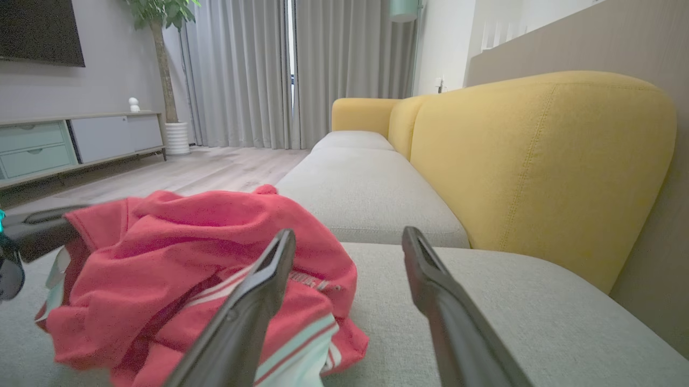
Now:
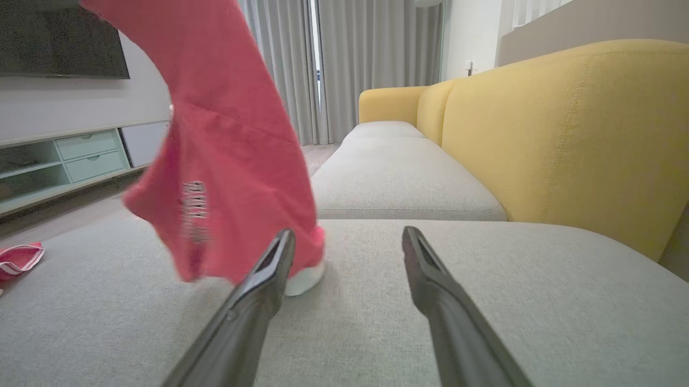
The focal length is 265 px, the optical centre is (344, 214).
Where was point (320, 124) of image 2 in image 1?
[292, 129]
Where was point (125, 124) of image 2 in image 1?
[75, 116]
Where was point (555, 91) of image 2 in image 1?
[519, 117]
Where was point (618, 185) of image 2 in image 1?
[577, 215]
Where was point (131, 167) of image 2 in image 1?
[79, 164]
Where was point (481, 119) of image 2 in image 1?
[448, 138]
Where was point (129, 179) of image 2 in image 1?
[76, 176]
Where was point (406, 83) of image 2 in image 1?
[379, 94]
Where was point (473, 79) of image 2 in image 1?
[443, 97]
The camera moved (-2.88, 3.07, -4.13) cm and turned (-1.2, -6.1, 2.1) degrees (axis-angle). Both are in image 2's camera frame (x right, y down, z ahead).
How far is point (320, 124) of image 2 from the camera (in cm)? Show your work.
Match in image 1: (292, 129)
Lens distortion: small
Without the rotation = (292, 129) rotated by (1.2, 6.1, -2.1) degrees = (317, 126)
Parallax in x = 317 - 320 = -3 px, too small to triangulate
Depth ~ 364.8 cm
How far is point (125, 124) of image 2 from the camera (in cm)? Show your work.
Match in image 1: (75, 116)
Lens distortion: too large to triangulate
Depth ~ 198.1 cm
